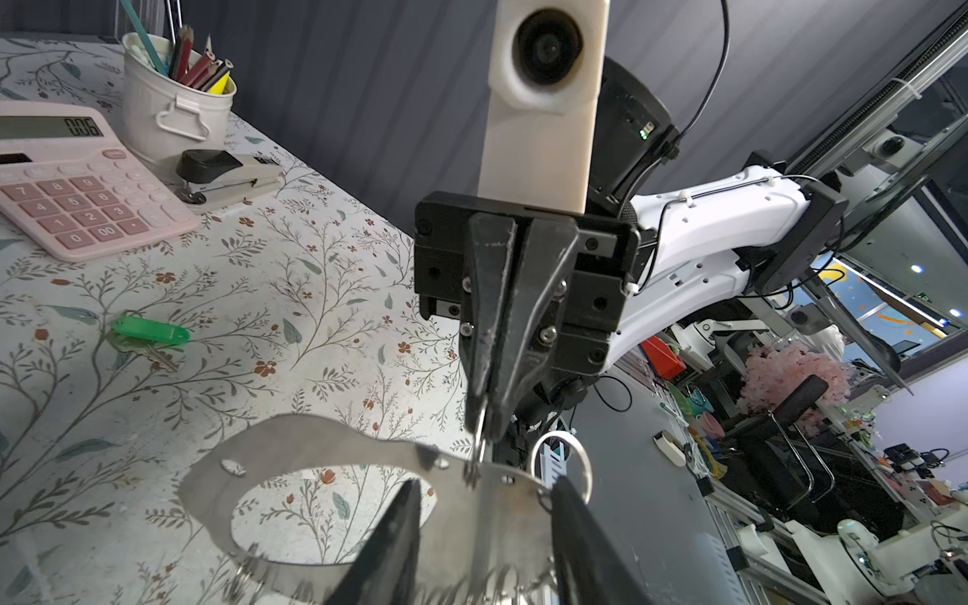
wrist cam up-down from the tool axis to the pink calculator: 1.2in up.
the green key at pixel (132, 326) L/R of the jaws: Left.
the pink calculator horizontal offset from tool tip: 14.3in to the left.
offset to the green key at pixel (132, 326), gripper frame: 11.2in to the left, 2.1in down, 7.2in forward.
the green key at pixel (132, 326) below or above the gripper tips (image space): Above.
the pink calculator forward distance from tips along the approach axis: 10.3in.
